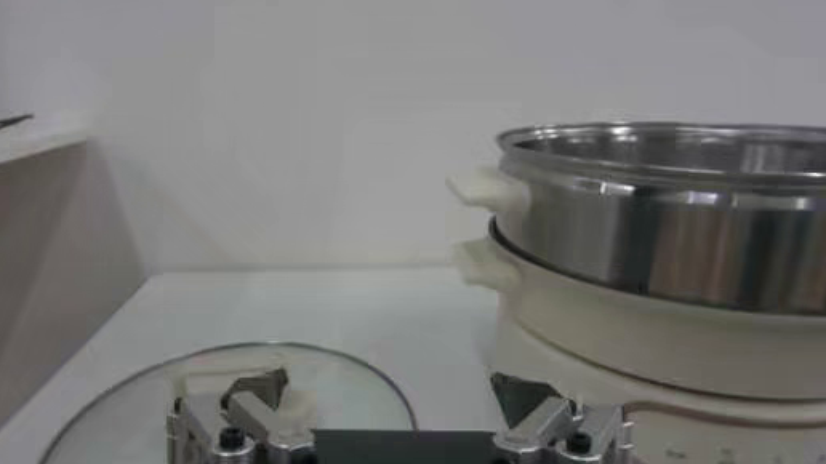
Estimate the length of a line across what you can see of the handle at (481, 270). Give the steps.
Real size ≈ 3.4 cm
Edge pixels: (468, 284), (498, 254)
Size in pixels = √((498 - 468)² + (284 - 254)²) = 42 px
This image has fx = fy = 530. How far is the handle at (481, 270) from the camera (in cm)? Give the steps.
Distance = focal length × real size / size in pixels = 530 × 3.4 / 42 = 42.9 cm
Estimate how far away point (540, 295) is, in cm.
37.1
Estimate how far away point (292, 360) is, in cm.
53.1
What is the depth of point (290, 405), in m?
0.463
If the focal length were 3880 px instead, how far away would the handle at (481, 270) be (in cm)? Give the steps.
Distance = focal length × real size / size in pixels = 3880 × 3.4 / 42 = 314.1 cm
